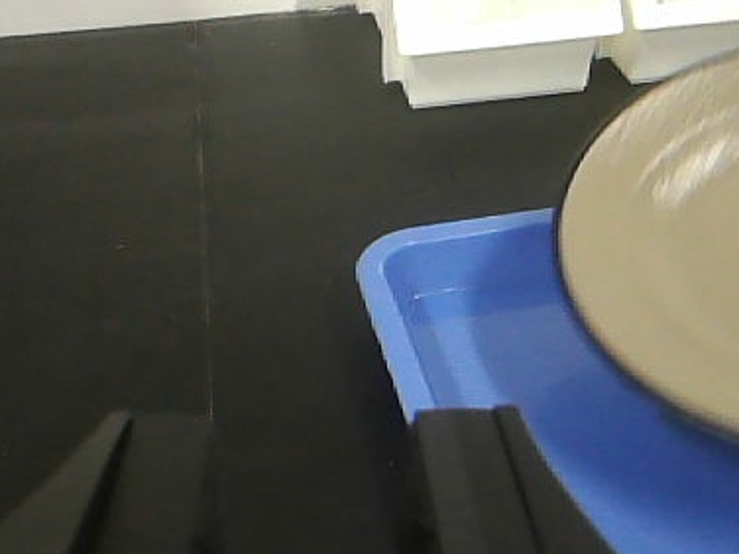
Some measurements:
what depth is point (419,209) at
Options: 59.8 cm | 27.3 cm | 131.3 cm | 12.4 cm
59.8 cm

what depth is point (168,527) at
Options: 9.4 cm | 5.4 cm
9.4 cm

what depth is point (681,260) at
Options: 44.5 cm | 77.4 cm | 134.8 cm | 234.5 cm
44.5 cm

